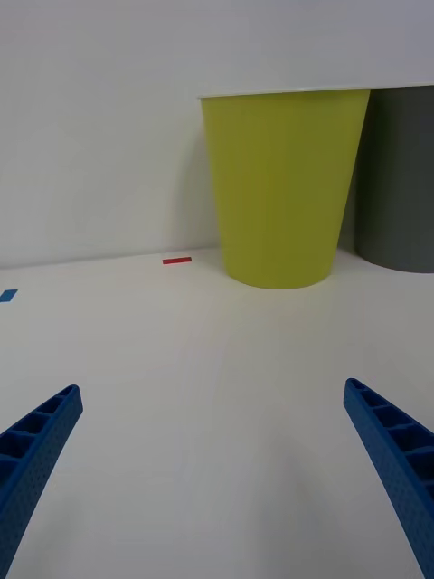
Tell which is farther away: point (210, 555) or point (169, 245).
point (169, 245)
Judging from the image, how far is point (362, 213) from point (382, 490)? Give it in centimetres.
39.9
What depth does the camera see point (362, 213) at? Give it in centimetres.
51.8
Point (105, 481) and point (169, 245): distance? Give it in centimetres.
42.3
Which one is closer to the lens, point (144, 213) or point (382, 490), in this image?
point (382, 490)
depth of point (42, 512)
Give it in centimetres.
21.8
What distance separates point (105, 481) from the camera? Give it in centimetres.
23.6
